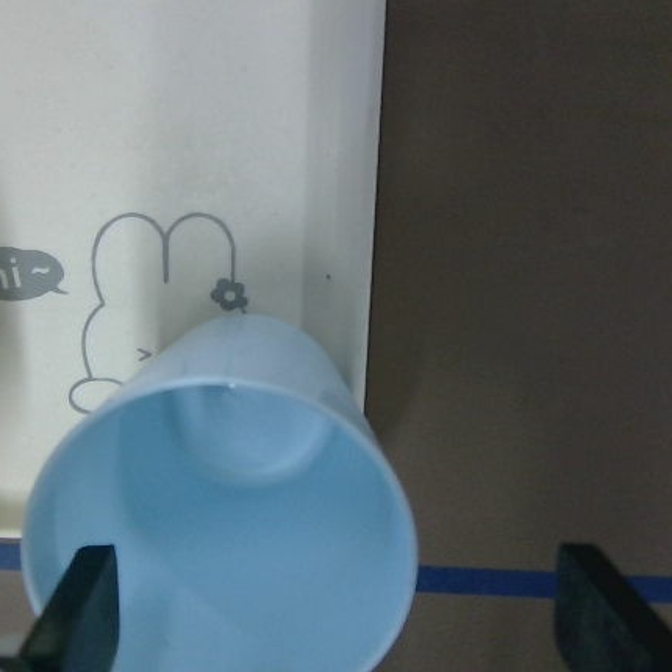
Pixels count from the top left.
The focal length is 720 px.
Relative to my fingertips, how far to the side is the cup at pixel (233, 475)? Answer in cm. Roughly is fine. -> left: 3 cm
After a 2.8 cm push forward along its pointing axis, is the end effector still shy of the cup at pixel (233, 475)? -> yes
